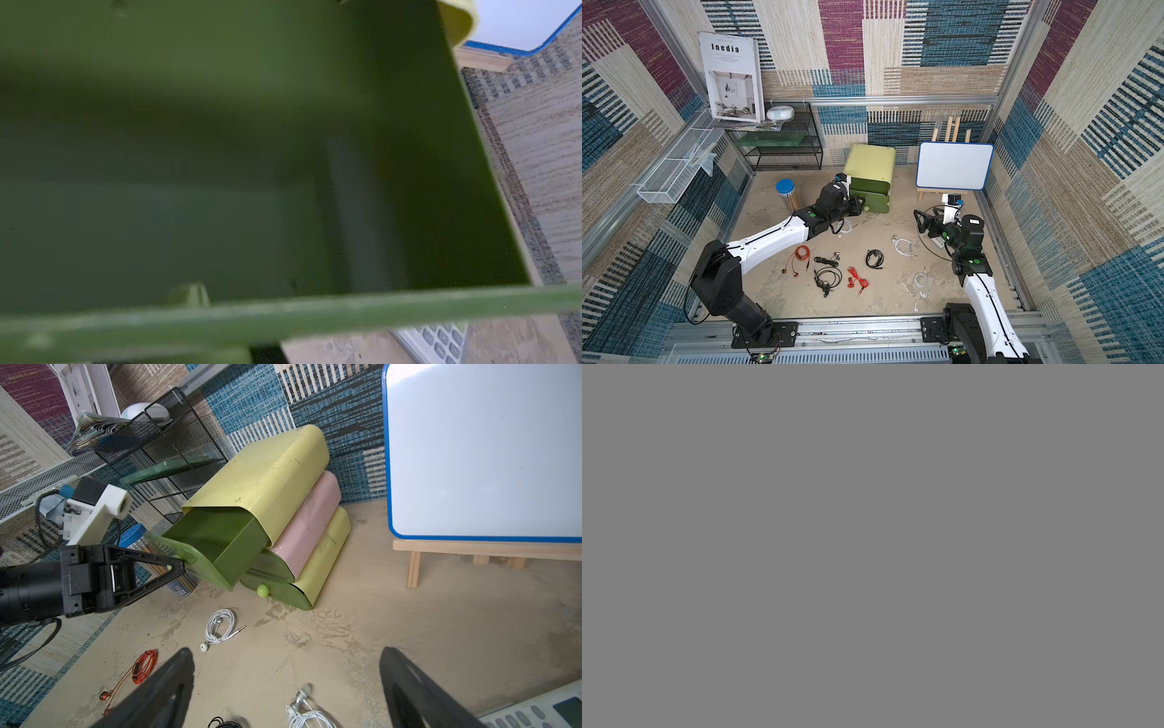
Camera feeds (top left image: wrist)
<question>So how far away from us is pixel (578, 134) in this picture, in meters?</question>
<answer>0.600 meters from the camera.</answer>
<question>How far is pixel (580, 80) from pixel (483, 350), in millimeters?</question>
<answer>Roughly 306 millimeters.</answer>
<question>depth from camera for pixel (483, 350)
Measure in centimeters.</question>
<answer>Roughly 48.6 centimeters from the viewpoint.</answer>
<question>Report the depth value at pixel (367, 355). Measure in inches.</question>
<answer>Pixel (367, 355) sits about 15.4 inches away.</answer>
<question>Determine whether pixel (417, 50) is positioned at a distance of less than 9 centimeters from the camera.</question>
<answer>nope</answer>
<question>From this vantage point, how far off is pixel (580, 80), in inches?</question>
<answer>23.1 inches from the camera.</answer>
